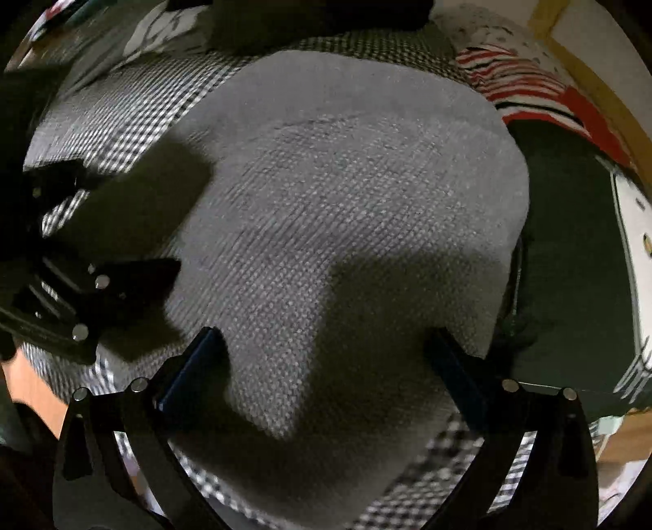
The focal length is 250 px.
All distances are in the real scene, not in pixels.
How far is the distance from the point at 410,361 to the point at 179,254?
13.6 centimetres

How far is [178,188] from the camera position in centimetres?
14.5

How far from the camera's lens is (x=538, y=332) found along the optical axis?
11.9 centimetres

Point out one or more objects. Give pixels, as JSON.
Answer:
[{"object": "white panel", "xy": [637, 272]}, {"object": "checked cloth", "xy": [102, 122]}]

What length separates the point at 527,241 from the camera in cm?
15.3

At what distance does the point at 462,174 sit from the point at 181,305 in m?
0.170

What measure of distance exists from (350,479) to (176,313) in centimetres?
12.1

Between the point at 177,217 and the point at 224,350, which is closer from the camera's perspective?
the point at 224,350

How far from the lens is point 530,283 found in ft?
0.453

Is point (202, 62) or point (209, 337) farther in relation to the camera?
point (202, 62)

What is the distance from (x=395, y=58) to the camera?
0.294 metres

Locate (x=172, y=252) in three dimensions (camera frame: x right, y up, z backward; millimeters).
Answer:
(-93, 6, -132)

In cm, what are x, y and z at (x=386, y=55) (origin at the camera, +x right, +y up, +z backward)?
(9.5, 33.1, -29.5)

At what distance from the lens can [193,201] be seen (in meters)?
0.142

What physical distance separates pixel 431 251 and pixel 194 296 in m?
0.122

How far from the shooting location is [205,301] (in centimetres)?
11.8

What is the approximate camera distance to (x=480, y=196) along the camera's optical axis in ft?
0.385

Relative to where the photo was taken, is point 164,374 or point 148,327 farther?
point 148,327
